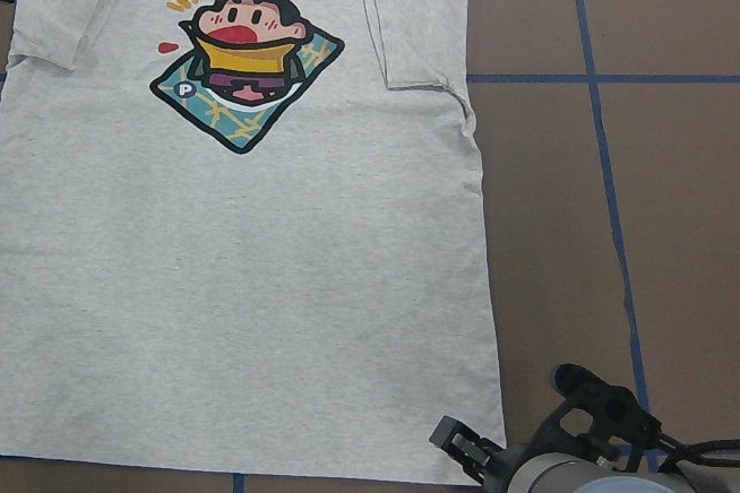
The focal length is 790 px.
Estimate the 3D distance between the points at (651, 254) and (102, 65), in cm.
62.9
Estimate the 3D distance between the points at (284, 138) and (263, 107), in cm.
4.4
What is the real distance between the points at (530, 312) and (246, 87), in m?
0.387
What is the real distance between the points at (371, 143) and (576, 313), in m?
0.275
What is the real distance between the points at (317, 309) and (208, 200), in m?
0.163
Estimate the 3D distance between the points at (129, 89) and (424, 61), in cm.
33.4
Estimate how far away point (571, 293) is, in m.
0.820
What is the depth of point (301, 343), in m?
0.792
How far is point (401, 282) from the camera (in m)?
0.819
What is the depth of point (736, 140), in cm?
88.3
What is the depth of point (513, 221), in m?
0.845
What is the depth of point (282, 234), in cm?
83.1
